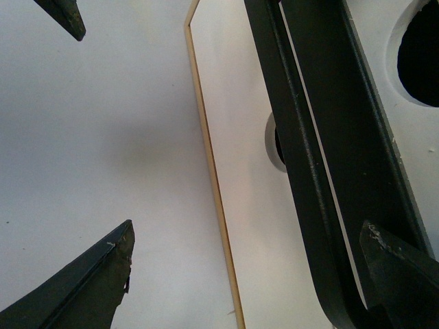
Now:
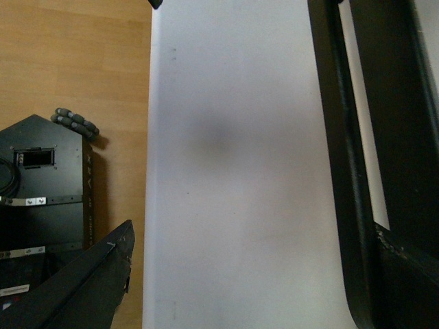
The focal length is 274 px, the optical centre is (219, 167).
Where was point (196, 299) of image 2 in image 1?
out of view
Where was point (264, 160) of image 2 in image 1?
[114, 171]
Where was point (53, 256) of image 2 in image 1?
out of view
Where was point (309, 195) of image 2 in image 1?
[173, 204]
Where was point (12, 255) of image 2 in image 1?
out of view
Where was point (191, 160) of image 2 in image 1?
[8, 184]
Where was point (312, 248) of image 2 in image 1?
[182, 265]
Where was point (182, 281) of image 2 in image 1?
out of view
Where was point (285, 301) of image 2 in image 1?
out of view
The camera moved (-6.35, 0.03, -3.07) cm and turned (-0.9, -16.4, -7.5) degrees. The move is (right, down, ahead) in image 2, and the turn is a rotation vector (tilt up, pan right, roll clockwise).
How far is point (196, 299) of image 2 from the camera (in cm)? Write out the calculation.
In image 1: out of view, so can't triangulate
Estimated depth ~ 23.1 cm
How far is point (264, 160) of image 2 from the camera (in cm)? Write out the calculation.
In image 1: (114, 171)
Lens distortion: small
Without the rotation = (114, 171) rotated by (0.9, 16.4, 7.5) degrees = (198, 159)
Disparity in x = 198 - 264 = -66 px
Pixels from centre = 198 - 219 = -21 px
Depth = (focal length * move right - pixels from centre * move ahead) / disparity = (274 * (-6.35) - (-21) * (-3.07)) / (-66) = (-1739.9 - 64.47) / (-66) = -1804.37 / (-66) = 27.3 cm
